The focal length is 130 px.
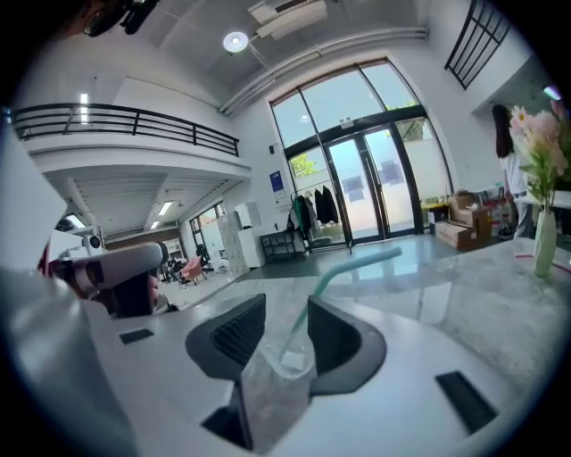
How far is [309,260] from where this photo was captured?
9.238ft

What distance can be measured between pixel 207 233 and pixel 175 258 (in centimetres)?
215.4

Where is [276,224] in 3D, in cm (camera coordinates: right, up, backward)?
(-27.0, 12.5, -334.1)

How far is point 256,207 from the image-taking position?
11.592 feet

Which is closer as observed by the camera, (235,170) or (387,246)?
(387,246)

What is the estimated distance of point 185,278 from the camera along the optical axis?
140.09 inches

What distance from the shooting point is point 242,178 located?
3375 millimetres

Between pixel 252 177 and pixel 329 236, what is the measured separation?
2525mm

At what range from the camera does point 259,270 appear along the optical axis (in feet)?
10.364

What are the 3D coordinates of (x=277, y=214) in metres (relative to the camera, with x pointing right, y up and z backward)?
(-0.243, 0.363, -3.271)

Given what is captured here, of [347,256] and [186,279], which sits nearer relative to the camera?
[347,256]

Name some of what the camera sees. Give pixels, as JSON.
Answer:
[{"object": "straw", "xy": [357, 265]}, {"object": "cup", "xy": [290, 357]}]

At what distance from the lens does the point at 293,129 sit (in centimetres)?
295.2

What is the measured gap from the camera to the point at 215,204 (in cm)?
460.2

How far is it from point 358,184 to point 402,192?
96.7 centimetres

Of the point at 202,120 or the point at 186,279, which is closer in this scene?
the point at 202,120

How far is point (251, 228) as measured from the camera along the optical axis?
3.273m

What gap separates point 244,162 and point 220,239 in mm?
2917
